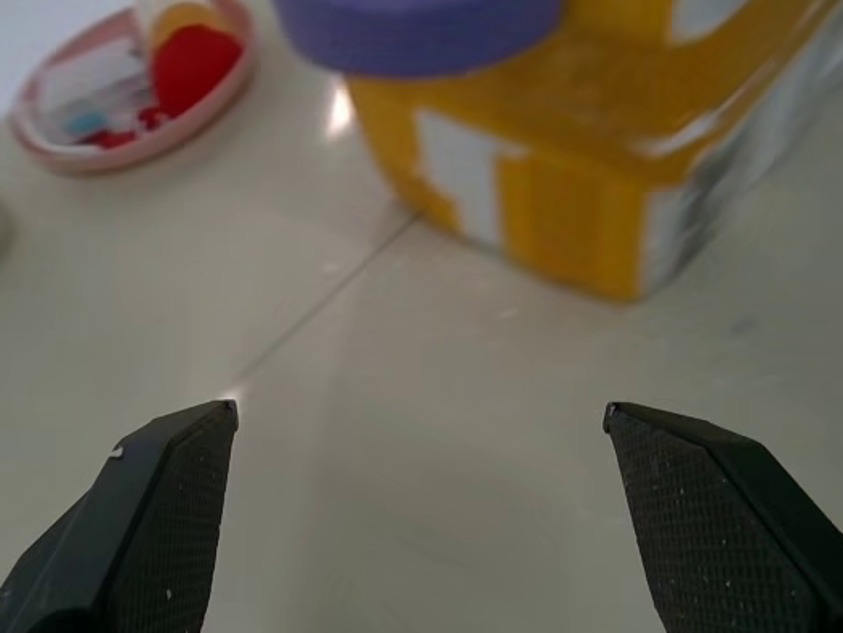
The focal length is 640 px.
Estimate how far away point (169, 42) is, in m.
0.45
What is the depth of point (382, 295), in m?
0.32
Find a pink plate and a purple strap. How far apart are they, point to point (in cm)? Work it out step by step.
Pink plate: pixel (72, 159), depth ≈ 44.9 cm
Purple strap: pixel (366, 31), depth ≈ 17.0 cm
Difference across the image ≈ 21.8 cm
Depth difference = 44.9 - 17.0 = 27.9 cm
Straight-line distance = √(difference across the image² + depth difference²) = √(21.8² + 27.9²) = 35.4 cm
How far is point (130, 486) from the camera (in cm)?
6.9
